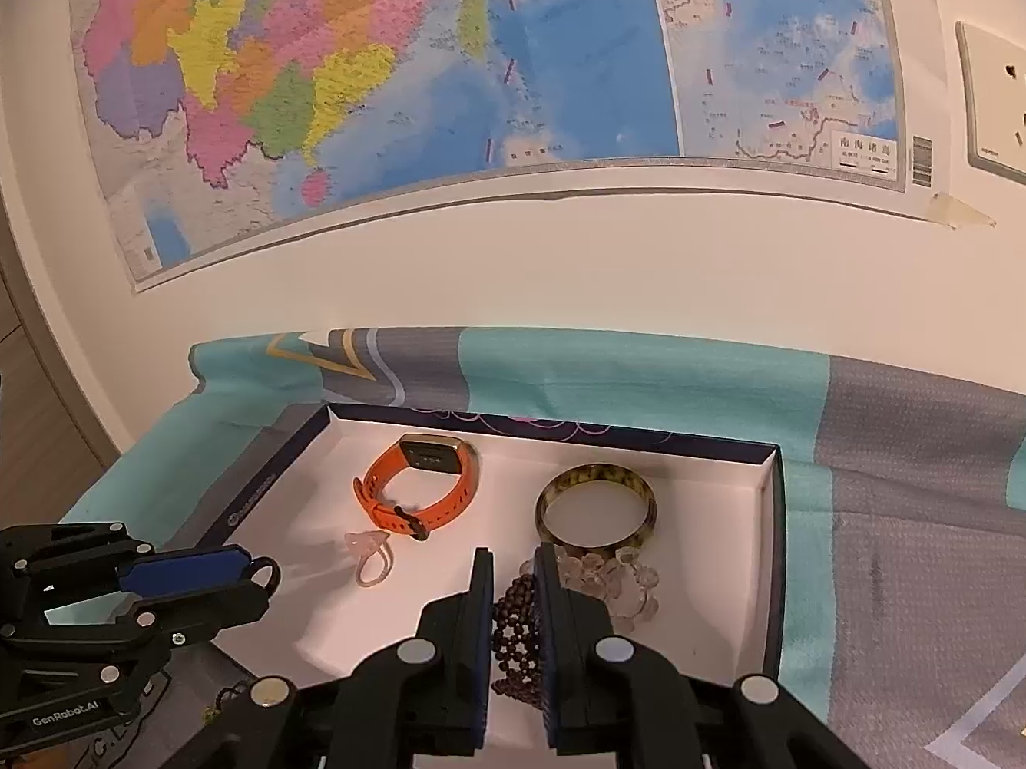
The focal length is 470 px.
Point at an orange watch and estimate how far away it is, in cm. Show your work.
Position in the image: (431, 453)
Edge pixels: (375, 524), (466, 443)
Apparent size = √((466 − 375)² + (524 − 443)²) = 122 px
Actual size ≈ 6.9 cm
Depth = focal length × actual size ÷ apparent size = 470 × 6.9 ÷ 122 = 26.6 cm
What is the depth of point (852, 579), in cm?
17.2
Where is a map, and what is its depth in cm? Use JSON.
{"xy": [598, 54], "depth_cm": 18.9}
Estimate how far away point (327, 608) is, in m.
0.223
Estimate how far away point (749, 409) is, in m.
0.267
